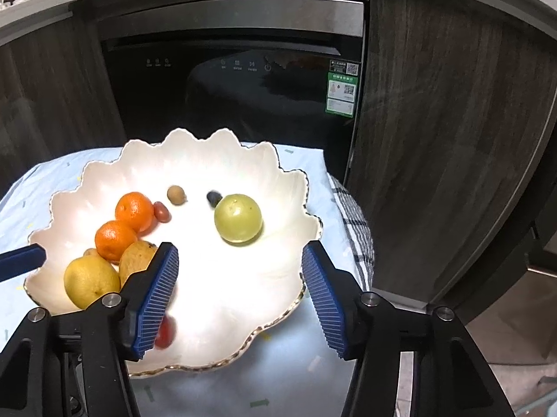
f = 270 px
Toward the white scalloped bowl located at [192, 139], the round green fruit located at [238, 219] must move in the image in this vertical direction: up.
With respect to the checked cloth located at [355, 224], the round green fruit located at [238, 219] is positioned to the left in the frame.
Left/right direction to push the checked cloth located at [355, 224] to the white scalloped bowl located at [192, 139]: left.
